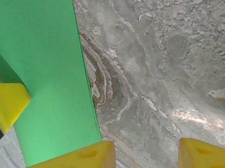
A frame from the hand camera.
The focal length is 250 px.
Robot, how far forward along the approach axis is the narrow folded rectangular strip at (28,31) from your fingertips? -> About 0.10 meters.
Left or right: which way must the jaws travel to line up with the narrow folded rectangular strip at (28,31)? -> For the narrow folded rectangular strip at (28,31), it's left.
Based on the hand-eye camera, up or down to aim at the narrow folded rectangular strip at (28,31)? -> Go up to aim at the narrow folded rectangular strip at (28,31).
